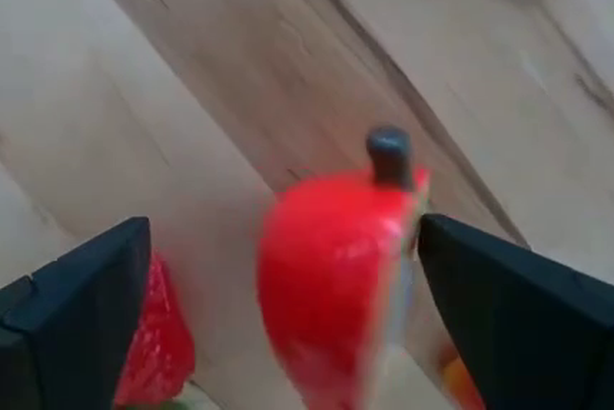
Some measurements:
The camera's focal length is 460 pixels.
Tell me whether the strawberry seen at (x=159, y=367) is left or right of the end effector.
Left

